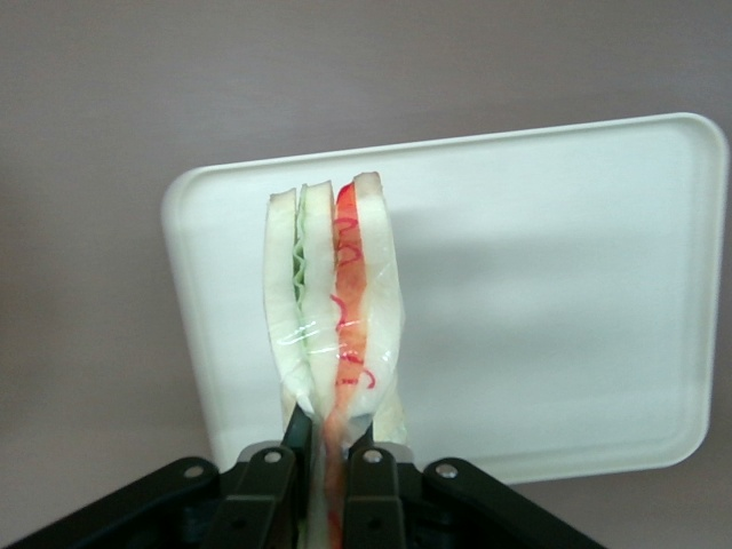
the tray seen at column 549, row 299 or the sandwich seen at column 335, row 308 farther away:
the tray
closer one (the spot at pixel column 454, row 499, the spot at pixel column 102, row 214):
the spot at pixel column 454, row 499
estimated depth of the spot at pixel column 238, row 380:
338 mm
